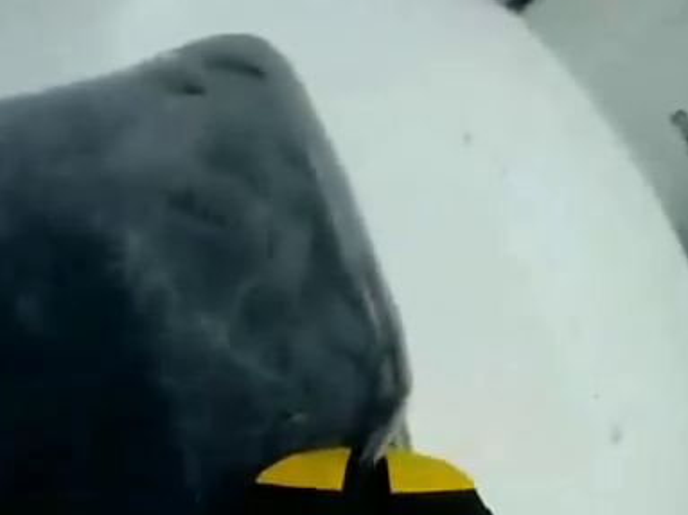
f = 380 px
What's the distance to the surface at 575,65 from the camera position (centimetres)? approximately 222.9 centimetres
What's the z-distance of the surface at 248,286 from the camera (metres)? approximately 0.125 metres
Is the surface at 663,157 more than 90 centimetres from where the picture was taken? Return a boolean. true
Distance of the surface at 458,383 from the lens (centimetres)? approximately 15.4 centimetres
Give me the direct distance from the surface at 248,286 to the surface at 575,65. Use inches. approximately 122.9 inches
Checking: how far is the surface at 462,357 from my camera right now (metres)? approximately 0.161 metres
